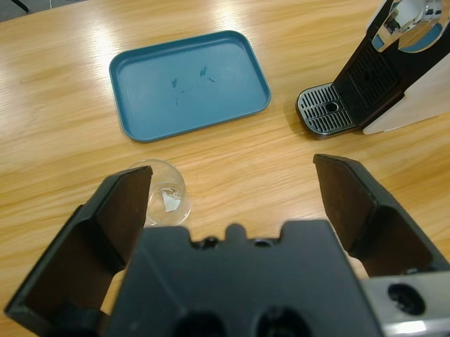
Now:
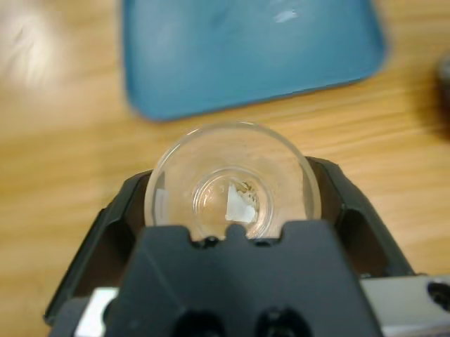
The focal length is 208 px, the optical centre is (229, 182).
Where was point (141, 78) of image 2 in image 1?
[131, 119]
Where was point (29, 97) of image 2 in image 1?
[53, 135]
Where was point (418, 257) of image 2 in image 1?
[298, 201]
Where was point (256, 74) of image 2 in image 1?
[201, 112]
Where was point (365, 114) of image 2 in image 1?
[263, 130]
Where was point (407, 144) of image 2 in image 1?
[286, 143]
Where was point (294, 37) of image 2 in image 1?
[220, 91]
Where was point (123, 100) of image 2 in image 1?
[120, 133]
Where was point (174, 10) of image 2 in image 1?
[148, 78]
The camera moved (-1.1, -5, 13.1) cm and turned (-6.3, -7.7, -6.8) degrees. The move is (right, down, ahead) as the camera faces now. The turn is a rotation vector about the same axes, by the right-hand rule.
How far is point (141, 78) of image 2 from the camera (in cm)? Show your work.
In image 1: (131, 119)
Lens distortion: small
With the camera's turn undone = (131, 119) rotated by (6.3, 7.7, 6.8) degrees = (169, 87)
Parallax in x = 169 - 141 = 28 px
Pixels from centre = 169 - 229 = -60 px
Depth = (focal length * move right - pixels from centre * move ahead) / parallax = (208 * (-1.1) - (-60) * 13.1) / 28 = (-228.8 - (-786)) / 28 = 557.2 / 28 = 19.9 cm
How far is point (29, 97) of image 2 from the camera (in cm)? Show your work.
In image 1: (53, 135)
Lens distortion: too large to triangulate
Depth by eye ≈ 20.1 cm
